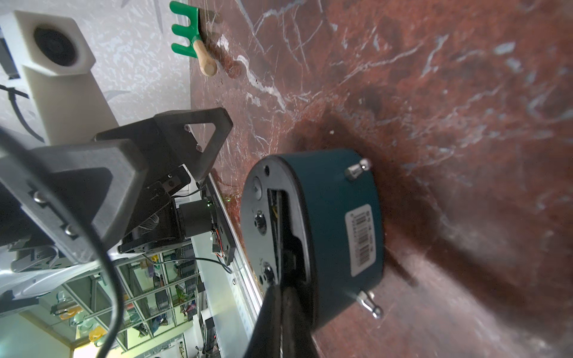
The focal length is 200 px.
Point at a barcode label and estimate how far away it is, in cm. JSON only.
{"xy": [357, 218], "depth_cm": 9.6}
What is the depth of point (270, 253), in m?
0.103
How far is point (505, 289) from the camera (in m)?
0.073
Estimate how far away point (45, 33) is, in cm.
12.6
